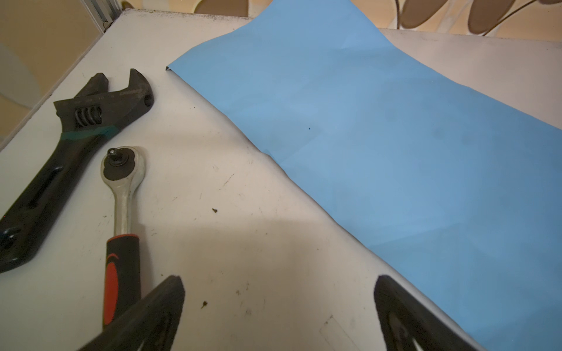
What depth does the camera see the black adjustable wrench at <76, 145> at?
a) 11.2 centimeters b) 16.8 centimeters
b) 16.8 centimeters
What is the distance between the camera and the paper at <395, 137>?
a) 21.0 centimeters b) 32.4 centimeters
a) 21.0 centimeters
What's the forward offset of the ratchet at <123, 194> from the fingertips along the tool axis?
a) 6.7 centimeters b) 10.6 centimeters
a) 6.7 centimeters
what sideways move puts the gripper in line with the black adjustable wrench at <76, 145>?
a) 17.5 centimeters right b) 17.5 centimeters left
b) 17.5 centimeters left
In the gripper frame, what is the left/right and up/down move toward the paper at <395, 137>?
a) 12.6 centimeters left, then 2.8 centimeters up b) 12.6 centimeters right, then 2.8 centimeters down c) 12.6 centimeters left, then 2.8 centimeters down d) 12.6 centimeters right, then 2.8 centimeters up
d) 12.6 centimeters right, then 2.8 centimeters up
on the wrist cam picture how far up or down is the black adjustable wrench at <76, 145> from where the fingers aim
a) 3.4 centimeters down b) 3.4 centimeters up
b) 3.4 centimeters up
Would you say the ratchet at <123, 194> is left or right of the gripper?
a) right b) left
b) left
